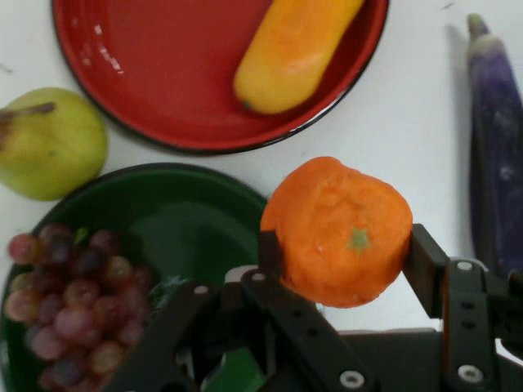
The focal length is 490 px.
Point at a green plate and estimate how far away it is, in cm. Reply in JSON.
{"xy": [192, 212], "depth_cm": 35.4}
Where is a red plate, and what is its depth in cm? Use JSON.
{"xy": [156, 73], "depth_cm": 36.4}
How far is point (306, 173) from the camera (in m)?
0.204
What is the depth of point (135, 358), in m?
0.107
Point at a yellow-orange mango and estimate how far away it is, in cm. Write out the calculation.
Pixel: (293, 49)
Opposite edges: (258, 28), (327, 66)
Size in the image = √((327 − 258)² + (66 − 28)²) = 79 px
Physical size ≈ 5.1 cm
Depth = focal length × physical size / size in the image = 490 × 5.1 / 79 = 31.6 cm
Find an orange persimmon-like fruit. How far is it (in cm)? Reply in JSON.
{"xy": [339, 229], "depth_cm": 17.8}
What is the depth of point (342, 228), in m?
0.178
